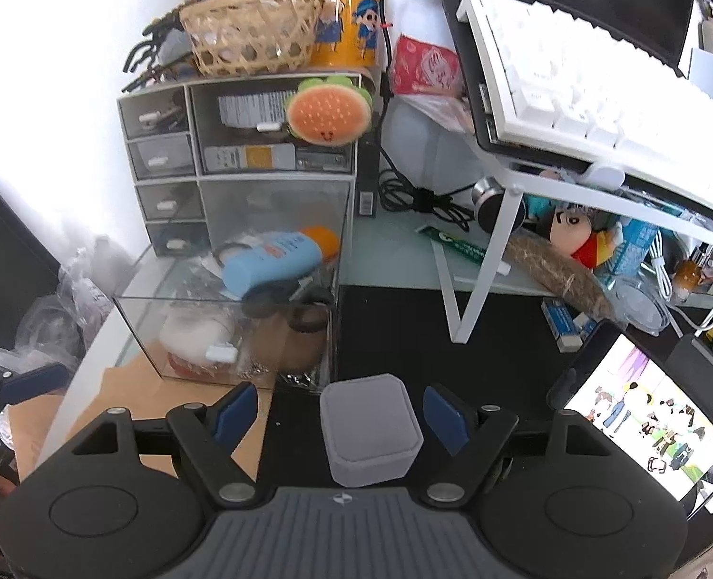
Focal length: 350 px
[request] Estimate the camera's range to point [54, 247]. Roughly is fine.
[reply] 53 centimeters.
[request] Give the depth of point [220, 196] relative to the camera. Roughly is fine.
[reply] 31 centimeters.
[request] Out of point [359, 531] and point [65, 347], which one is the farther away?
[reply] Point [65, 347].
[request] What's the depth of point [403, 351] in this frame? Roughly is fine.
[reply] 27 centimeters.
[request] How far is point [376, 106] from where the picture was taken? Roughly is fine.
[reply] 32 centimeters.
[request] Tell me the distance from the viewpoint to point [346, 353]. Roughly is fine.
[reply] 27 centimeters.
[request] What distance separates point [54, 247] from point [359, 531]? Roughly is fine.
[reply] 80 centimeters.
